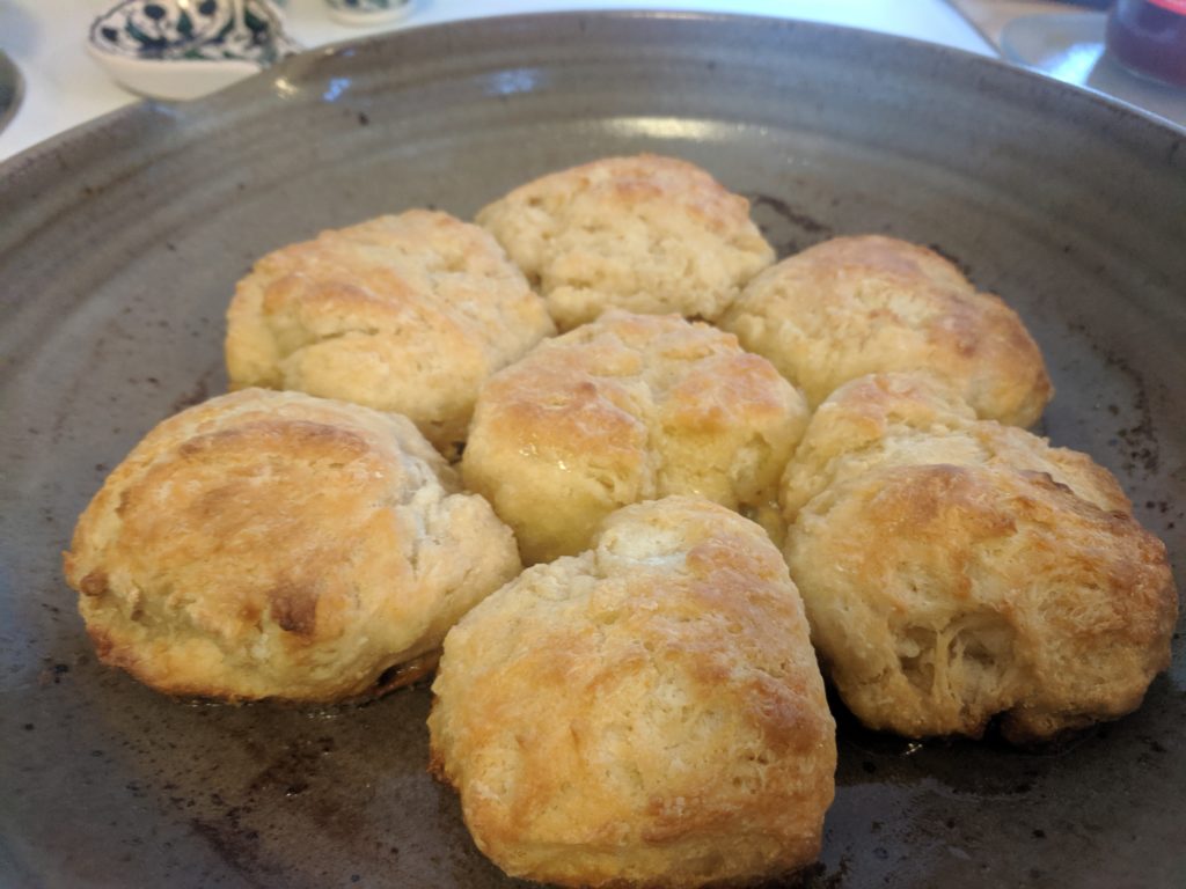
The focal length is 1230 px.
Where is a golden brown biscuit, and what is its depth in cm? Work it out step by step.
Location: (283, 549)
Opposite edges: (65, 566), (510, 535)
Size in the image = √((510 - 65)² + (566 - 535)²) = 446 px
Physical size ≈ 7.2 cm
Distance = focal length × physical size / size in the image = 1230 × 7.2 / 446 = 19.9 cm
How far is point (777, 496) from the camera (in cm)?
22.9
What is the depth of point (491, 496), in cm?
21.7
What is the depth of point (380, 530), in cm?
19.9
